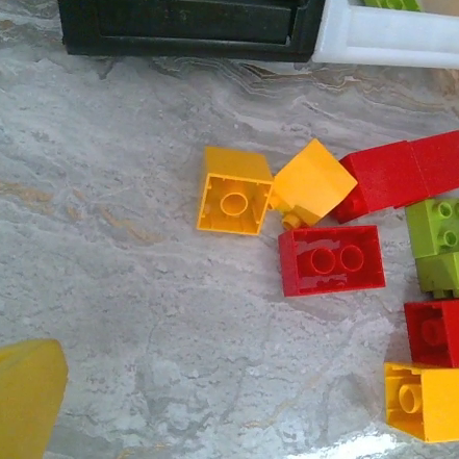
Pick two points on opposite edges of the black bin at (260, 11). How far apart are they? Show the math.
Physical span: about 11.9 cm
Edge pixels: (59, 10), (322, 10)
Apparent span = 322 - 59 = 263 px
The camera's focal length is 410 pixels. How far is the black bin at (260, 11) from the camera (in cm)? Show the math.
Distance from the camera = focal length * physical span / apparent span = 410 * 11.9 / 263 = 18.6 cm
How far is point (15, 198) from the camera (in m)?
0.184
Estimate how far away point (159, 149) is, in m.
0.210
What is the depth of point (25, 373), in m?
0.080
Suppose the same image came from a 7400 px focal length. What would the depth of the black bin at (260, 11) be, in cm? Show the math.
Distance from the camera = focal length * physical span / apparent span = 7400 * 11.9 / 263 = 334.8 cm
